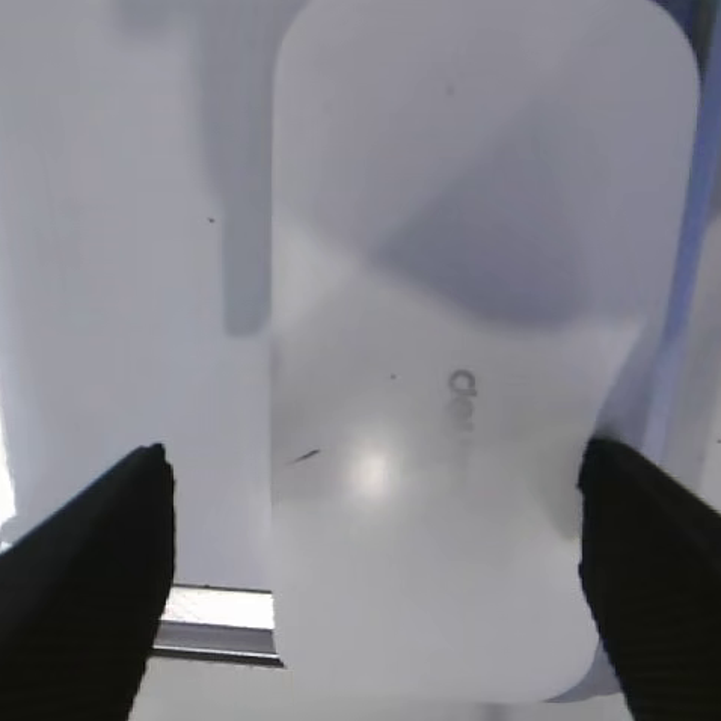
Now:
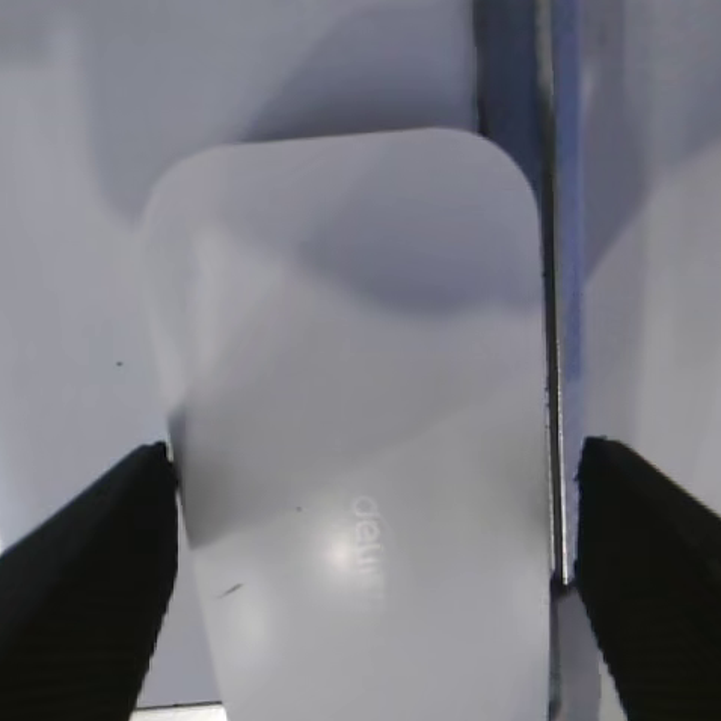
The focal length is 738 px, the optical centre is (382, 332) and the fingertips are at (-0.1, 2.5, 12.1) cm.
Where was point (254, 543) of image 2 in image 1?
[336, 411]
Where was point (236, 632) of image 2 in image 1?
[299, 504]
